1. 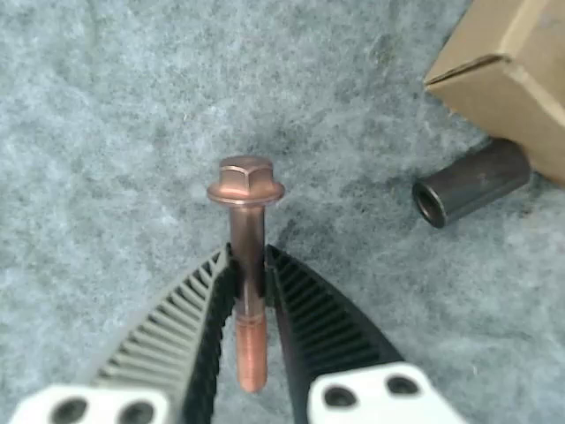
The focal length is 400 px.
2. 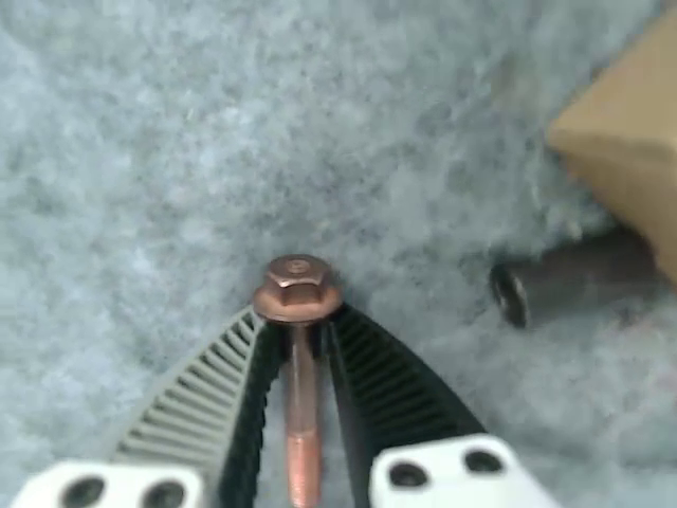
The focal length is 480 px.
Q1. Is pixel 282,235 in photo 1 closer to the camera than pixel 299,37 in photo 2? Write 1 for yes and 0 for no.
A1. 0

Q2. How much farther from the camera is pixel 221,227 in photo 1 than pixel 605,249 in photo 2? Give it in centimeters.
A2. 2.3 cm

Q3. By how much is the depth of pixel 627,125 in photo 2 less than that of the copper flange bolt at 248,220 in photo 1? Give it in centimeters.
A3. 3.0 cm

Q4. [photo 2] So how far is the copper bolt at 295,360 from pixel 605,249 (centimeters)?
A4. About 7.6 cm

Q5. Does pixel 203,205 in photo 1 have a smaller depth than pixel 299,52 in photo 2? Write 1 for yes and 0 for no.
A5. 0

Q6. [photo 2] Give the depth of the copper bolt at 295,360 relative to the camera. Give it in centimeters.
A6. About 11.7 cm

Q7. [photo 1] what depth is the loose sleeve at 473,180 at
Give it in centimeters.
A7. About 12.3 cm

